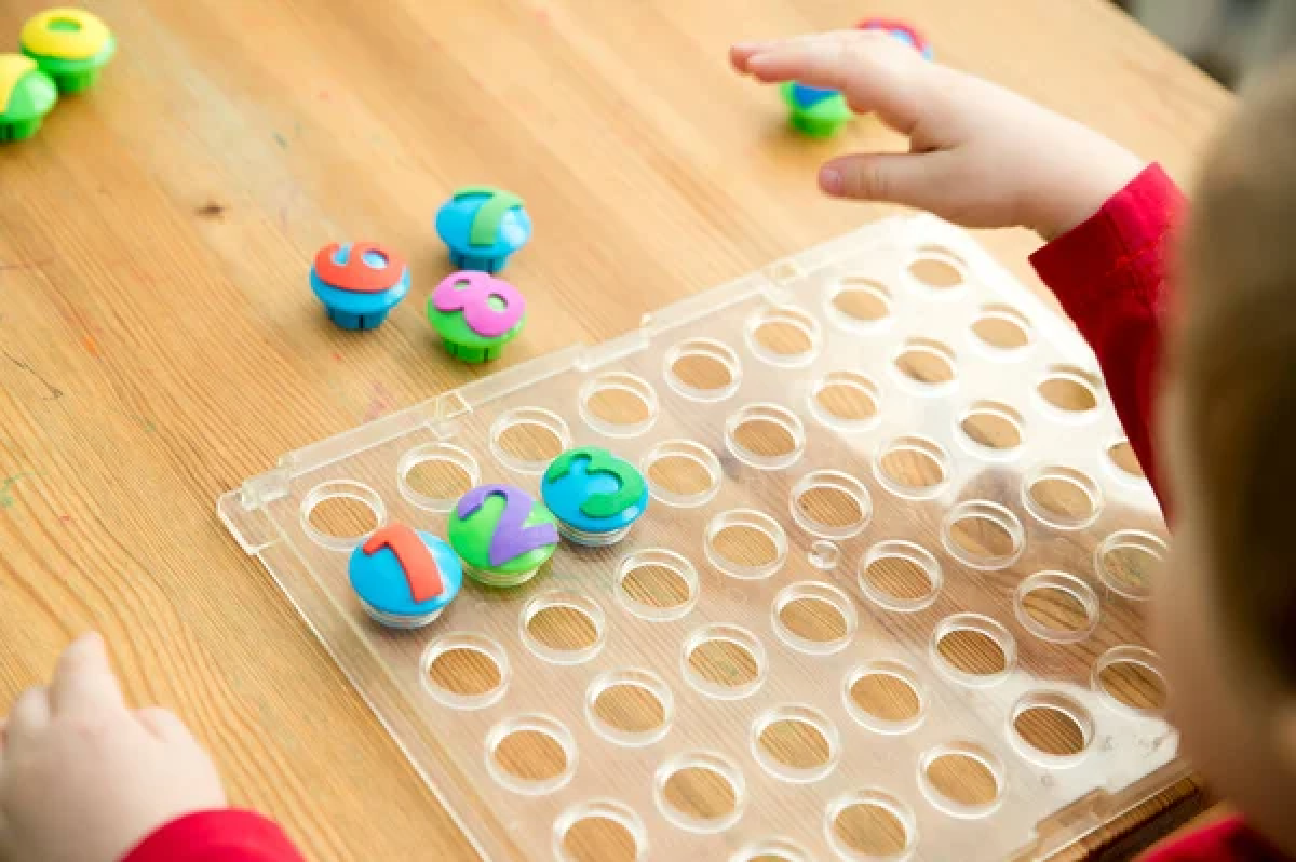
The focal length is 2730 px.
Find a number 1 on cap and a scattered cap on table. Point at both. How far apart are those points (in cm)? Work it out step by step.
Number 1 on cap: pixel (409, 560), depth ≈ 95.4 cm
Scattered cap on table: pixel (405, 575), depth ≈ 95.2 cm
Offset in the image plane ≈ 0.5 cm
Depth offset = 95.4 - 95.2 = 0.2 cm
Straight-line distance = sqrt(offset in the image plane^2 + depth offset^2) = sqrt(0.5^2 + 0.2^2) = 0.5 cm
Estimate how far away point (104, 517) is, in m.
0.967
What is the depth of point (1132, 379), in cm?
104.2
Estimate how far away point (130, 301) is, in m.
1.046
